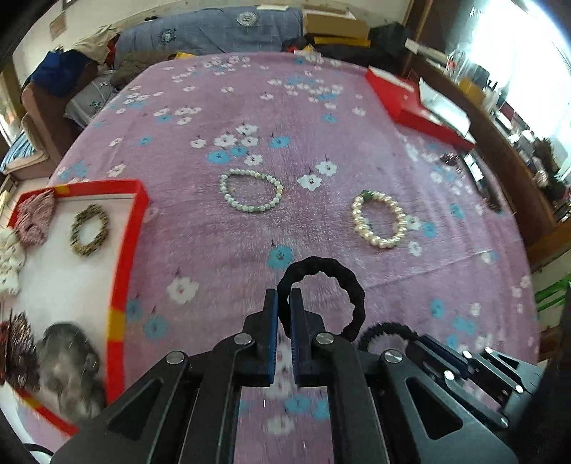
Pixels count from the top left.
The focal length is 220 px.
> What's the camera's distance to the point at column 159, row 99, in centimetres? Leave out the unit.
30
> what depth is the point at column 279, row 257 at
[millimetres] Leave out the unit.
191
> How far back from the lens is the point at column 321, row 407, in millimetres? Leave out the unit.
136
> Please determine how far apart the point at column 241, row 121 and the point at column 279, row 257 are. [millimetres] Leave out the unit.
206
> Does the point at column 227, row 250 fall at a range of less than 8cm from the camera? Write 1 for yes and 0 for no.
0
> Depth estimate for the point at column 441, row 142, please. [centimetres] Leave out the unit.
34
